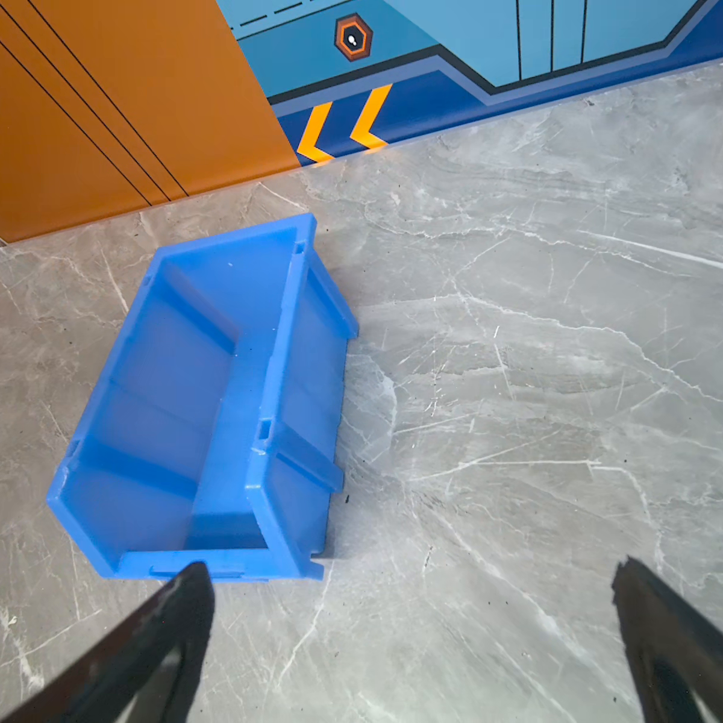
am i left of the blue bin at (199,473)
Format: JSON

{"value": false}

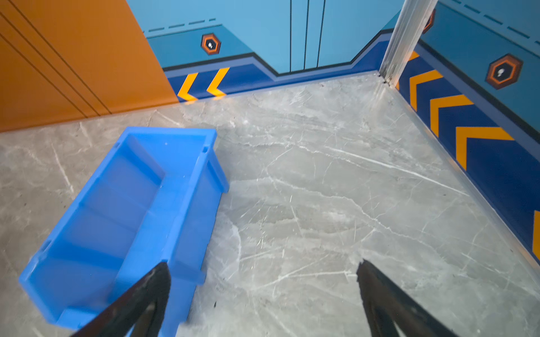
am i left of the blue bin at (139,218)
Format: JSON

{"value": false}

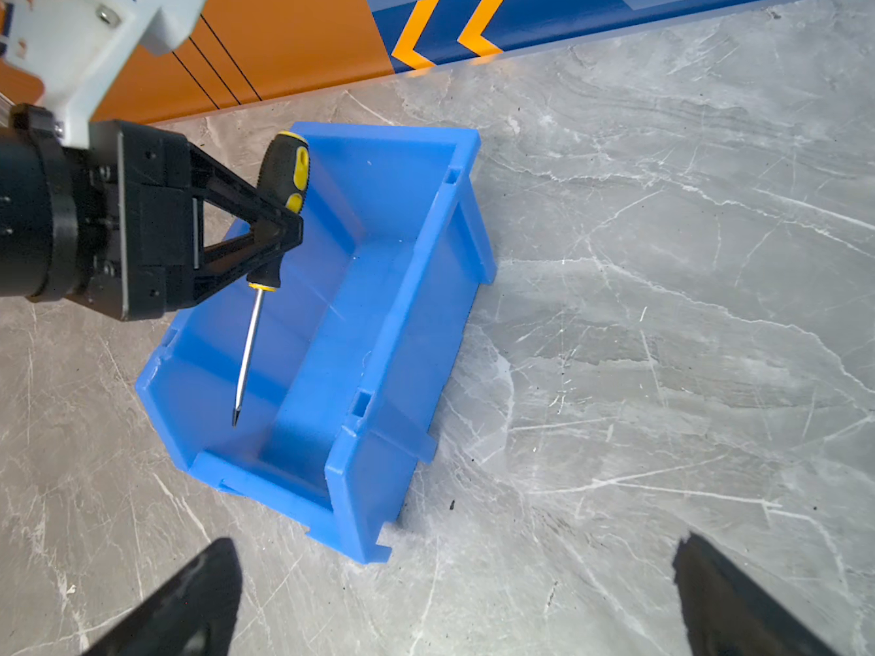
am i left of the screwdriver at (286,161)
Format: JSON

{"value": false}

